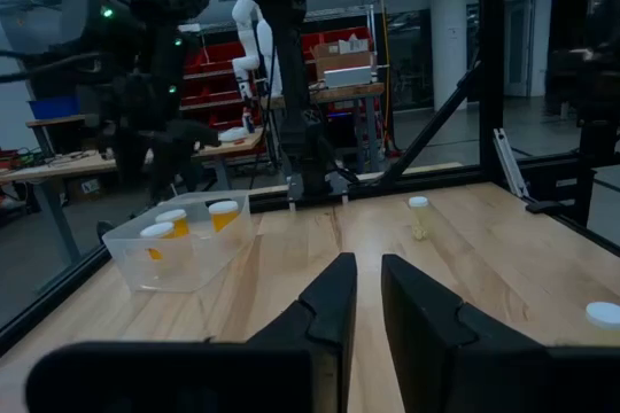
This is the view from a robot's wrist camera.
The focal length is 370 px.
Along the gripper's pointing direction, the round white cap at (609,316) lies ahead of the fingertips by 127 millimeters.
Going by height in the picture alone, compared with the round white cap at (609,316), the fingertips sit higher.
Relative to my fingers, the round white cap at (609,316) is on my right.
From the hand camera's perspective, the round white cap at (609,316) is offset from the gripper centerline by 107 millimeters down.
